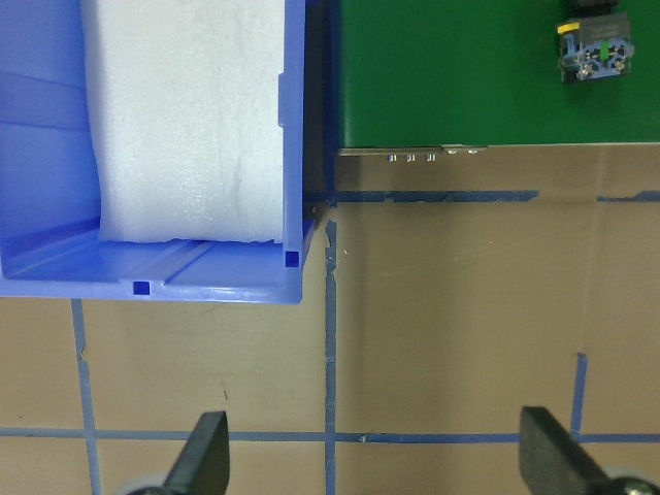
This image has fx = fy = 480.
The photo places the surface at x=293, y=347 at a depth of 457 millimetres.
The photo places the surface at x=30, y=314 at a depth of 454 millimetres.
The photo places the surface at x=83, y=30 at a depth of 372 millimetres.
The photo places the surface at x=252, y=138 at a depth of 384 millimetres.
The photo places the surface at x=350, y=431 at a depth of 474 millimetres.
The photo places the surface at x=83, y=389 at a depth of 469 millimetres.
